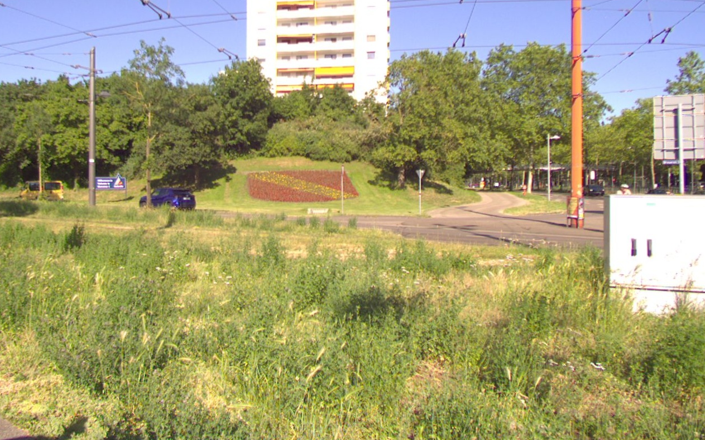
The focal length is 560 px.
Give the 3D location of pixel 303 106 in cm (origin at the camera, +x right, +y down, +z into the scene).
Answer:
(-533, -1193, 5938)

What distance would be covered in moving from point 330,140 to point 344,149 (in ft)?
5.34

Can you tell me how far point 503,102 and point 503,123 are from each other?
3.54 meters

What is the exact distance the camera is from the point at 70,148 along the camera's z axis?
47536 mm

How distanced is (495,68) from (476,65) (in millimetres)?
2559

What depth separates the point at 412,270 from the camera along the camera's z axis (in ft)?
30.3

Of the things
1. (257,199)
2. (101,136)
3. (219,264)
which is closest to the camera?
(219,264)

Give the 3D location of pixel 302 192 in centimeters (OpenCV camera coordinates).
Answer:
(-416, -216, 4526)

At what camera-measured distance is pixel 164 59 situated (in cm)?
2397

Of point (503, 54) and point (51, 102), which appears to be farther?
point (503, 54)

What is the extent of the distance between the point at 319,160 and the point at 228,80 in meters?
11.4

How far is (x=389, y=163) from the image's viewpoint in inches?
2081

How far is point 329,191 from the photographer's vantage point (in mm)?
46047

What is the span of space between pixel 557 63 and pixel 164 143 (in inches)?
2042

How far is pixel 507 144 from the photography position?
72658mm

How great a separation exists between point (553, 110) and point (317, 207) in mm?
41922

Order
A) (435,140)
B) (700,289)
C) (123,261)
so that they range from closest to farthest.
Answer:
(700,289) → (123,261) → (435,140)

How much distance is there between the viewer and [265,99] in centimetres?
5172

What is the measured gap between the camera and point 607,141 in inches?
3317

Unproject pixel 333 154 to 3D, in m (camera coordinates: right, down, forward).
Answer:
(-1.85, -6.03, 52.73)

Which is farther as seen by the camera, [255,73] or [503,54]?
[503,54]

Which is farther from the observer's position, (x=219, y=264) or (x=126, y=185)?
(x=126, y=185)

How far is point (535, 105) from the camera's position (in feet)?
239
